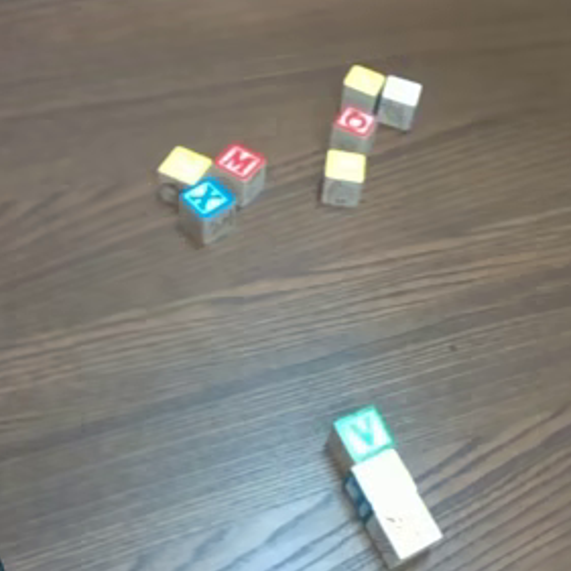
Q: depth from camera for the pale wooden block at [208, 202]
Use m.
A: Roughly 0.471 m.
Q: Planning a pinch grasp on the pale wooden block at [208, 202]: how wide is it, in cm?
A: 4.6 cm wide.
